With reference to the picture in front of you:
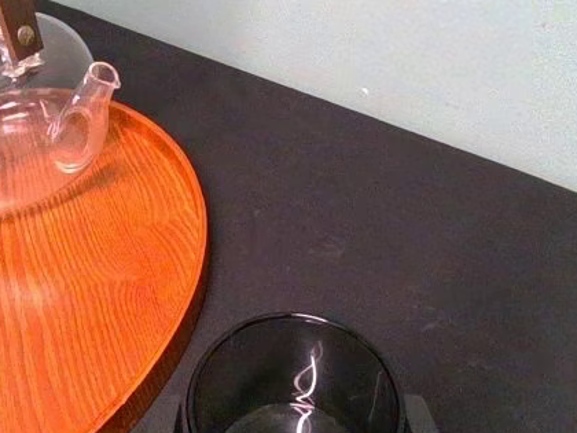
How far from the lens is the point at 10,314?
0.248 meters

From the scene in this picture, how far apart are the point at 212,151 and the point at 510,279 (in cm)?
20.0

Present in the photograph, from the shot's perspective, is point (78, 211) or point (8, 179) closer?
point (8, 179)

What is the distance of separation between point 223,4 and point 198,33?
0.044 meters

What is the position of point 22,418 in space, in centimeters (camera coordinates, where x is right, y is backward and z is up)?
(-10.7, -20.8, -8.1)

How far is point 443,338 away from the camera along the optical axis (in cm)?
25.1

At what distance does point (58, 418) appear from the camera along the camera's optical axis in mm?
208

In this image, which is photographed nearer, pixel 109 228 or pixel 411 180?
pixel 109 228

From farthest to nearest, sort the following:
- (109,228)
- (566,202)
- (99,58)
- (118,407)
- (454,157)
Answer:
(99,58) → (454,157) → (566,202) → (109,228) → (118,407)

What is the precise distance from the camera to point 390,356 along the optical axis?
0.793 ft

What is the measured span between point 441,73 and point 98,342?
274mm

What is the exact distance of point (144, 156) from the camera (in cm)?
34.7

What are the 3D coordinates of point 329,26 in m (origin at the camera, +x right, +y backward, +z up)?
(0.029, -0.398, 0.136)

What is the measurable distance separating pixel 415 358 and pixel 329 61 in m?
0.250

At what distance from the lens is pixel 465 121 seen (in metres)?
0.376

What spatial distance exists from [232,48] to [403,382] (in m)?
0.328

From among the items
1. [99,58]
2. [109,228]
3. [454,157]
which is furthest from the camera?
[99,58]

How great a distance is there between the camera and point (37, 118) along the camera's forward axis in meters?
0.273

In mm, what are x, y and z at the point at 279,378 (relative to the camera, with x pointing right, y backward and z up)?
(-3, -198, -60)

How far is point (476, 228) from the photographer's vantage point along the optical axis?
1.021 ft

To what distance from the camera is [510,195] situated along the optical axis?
0.336m

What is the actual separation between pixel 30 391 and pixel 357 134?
0.263 metres

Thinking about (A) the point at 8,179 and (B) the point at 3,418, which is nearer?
(B) the point at 3,418
